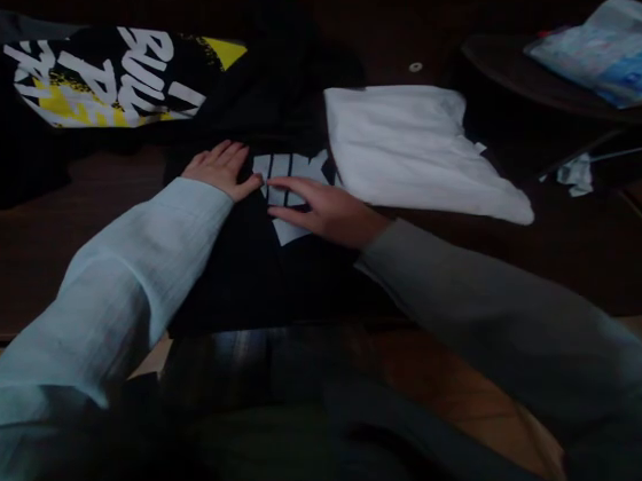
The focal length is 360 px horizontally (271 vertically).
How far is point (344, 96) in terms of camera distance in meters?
0.492

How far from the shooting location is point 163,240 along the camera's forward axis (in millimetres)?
307

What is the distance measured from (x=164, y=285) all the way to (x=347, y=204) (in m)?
0.187

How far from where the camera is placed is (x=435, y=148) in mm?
494

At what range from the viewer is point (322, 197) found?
13.08 inches

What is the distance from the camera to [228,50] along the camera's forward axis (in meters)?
0.357

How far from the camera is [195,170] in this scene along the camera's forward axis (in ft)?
1.285

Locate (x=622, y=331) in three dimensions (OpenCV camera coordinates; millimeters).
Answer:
(203, 79, 306)

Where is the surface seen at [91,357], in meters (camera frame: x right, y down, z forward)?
(-0.153, 0.104, 0.234)

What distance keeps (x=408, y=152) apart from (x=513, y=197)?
0.147m

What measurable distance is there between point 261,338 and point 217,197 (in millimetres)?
301

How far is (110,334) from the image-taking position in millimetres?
249

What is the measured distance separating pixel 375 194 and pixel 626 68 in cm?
30.1

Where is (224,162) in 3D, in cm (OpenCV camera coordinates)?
(-11.8, -12.7, 41.1)

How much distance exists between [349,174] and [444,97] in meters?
0.271

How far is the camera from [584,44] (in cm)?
42.3

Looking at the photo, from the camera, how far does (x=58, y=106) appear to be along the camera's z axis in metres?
0.336

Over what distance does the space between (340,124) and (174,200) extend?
270mm
